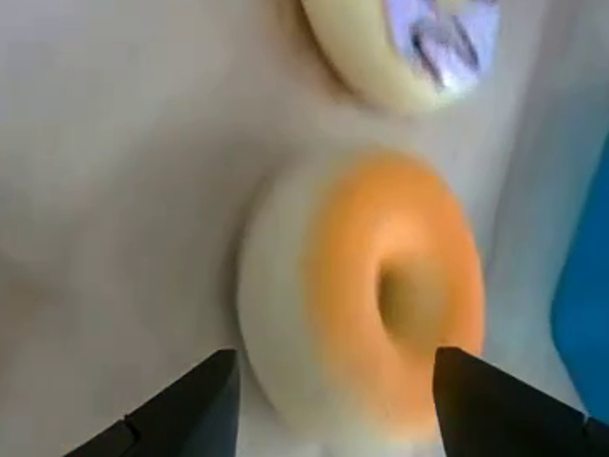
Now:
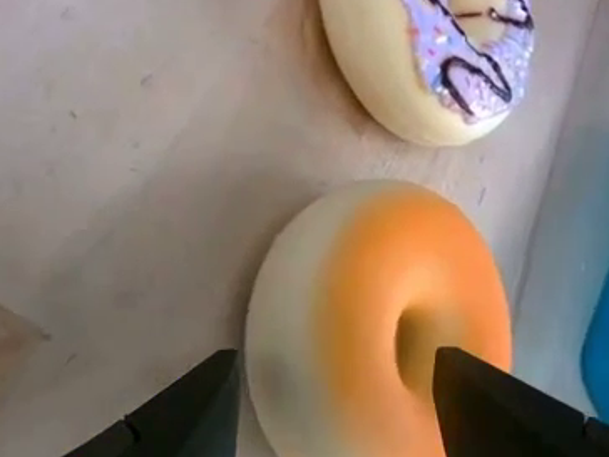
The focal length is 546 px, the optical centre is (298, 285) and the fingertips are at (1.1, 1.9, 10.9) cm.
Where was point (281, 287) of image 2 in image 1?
[270, 243]
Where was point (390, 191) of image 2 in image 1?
[369, 155]
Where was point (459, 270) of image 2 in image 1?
[434, 226]
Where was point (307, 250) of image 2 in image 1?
[292, 214]
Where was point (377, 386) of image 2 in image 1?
[362, 335]
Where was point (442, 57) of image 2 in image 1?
[414, 30]
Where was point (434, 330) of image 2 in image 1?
[414, 281]
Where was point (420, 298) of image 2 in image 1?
[400, 252]
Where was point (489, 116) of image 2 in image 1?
[458, 85]
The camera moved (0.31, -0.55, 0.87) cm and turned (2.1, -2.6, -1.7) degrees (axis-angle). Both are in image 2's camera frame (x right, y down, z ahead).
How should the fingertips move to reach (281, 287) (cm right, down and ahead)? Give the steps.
Match in image 1: (270, 243)
Lens distortion: small
Corrected for the turn = (270, 243) rotated by (-2.1, 2.6, 1.7) degrees = (296, 263)
Disparity in y = 263 - 287 = -24 px
Pixels from centre = 263 - 285 = -22 px
Depth = (focal length × move down - pixels from centre × move ahead) / disparity = (546 × (-0.55) - (-22) × 0.87) / (-24) = (-300.3 - (-19.14)) / (-24) = -281.16 / (-24) = 11.7 cm
Right of the camera = (x - centre x) × depth / focal length = (281 - 298) × 11.7 / 546 = -0.4 cm
Down from the camera = (y - centre y) × depth / focal length = (287 - 285) × 11.7 / 546 = 0.0 cm
From the fingertips = (right, down, depth) - fingertips = (-0.4, 0.0, 11.7) - (1.1, 1.9, 10.9) = (-1.5, -1.9, 0.8) cm
If I closed now, would that point be between the fingertips? maybe
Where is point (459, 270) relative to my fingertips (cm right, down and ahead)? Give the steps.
Match in image 1: (434, 226)
Lens distortion: small
Corrected for the turn = (434, 226) rotated by (-2.1, 2.6, 1.7) degrees = (462, 250)
Disparity in y = 250 - 270 = -20 px
Pixels from centre = 250 - 285 = -35 px
Depth = (focal length × move down - pixels from centre × move ahead) / disparity = (546 × (-0.55) - (-35) × 0.87) / (-20) = (-300.3 - (-30.45)) / (-20) = -269.85 / (-20) = 13.5 cm
Right of the camera = (x - centre x) × depth / focal length = (459 - 298) × 13.5 / 546 = 4.0 cm
Down from the camera = (y - centre y) × depth / focal length = (270 - 285) × 13.5 / 546 = -0.4 cm
From the fingertips = (right, down, depth) - fingertips = (4.0, -0.4, 13.5) - (1.1, 1.9, 10.9) = (2.9, -2.3, 2.6) cm
If I closed now, would that point be between the fingertips? no
